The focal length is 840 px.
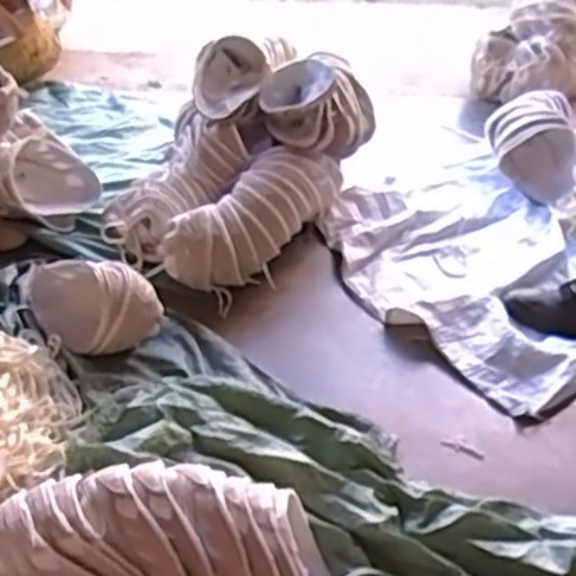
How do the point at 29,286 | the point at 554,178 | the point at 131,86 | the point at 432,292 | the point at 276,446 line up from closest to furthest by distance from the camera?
the point at 276,446 → the point at 29,286 → the point at 432,292 → the point at 554,178 → the point at 131,86

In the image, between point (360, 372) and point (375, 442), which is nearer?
point (375, 442)

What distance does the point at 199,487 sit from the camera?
1.02m

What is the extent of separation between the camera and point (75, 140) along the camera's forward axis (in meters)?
2.00

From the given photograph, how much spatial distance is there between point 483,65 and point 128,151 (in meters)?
1.06

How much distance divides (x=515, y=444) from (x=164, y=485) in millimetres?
642

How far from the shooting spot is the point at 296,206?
162.3cm

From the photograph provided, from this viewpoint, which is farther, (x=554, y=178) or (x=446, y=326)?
(x=554, y=178)

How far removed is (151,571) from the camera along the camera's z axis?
996mm

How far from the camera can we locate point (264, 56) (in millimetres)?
1792

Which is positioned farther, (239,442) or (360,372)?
(360,372)

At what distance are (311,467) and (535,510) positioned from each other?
1.128 feet

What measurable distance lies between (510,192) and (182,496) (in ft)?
4.15

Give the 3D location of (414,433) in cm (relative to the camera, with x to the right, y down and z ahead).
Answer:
(20.3, 23.5, 140.5)

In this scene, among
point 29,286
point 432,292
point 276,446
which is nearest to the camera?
point 276,446

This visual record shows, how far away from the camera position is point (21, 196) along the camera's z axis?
160.9 centimetres

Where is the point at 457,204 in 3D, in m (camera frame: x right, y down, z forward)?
(0.385, -0.192, 1.950)

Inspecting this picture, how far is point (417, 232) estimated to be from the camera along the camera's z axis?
183.1 centimetres

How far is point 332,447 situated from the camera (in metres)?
1.26

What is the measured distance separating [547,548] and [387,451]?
0.26 meters

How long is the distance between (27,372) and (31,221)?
44.9cm

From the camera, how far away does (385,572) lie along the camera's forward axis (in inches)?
44.10

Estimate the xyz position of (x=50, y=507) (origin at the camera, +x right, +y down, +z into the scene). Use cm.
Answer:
(-28.4, 26.2, 100.2)
